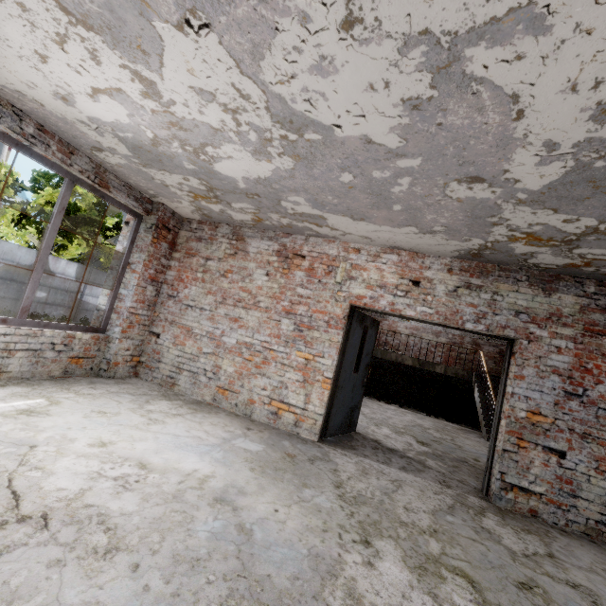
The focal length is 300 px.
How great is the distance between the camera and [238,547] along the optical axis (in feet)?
6.72

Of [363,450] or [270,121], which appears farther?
[363,450]

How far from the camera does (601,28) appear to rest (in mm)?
1416

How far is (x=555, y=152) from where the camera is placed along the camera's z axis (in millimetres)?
2186

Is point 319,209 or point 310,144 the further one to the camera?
point 319,209

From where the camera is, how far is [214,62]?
2.15 m

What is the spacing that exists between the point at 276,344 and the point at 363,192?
2.79 meters

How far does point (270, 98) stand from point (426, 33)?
119 centimetres

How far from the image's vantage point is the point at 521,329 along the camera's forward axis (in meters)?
4.21

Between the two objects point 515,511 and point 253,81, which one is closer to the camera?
point 253,81

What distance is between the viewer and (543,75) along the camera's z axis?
5.52 feet

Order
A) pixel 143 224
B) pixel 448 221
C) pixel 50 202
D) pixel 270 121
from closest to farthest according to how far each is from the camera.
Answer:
pixel 270 121 → pixel 448 221 → pixel 143 224 → pixel 50 202

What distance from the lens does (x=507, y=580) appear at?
2.43m

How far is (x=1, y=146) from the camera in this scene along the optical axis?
67500 mm

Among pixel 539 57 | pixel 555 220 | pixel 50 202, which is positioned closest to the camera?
pixel 539 57

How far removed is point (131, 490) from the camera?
237 centimetres

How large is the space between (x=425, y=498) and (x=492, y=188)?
346 cm

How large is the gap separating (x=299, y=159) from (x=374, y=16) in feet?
4.99

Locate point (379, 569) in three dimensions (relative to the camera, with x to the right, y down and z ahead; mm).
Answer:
(549, 1921, 2184)

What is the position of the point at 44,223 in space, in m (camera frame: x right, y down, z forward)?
(-14.80, -4.52, 17.31)

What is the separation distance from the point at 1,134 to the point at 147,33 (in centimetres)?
276

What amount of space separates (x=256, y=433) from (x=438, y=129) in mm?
4132

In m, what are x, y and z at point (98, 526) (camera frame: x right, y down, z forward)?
(-1.29, 1.42, 1.92)
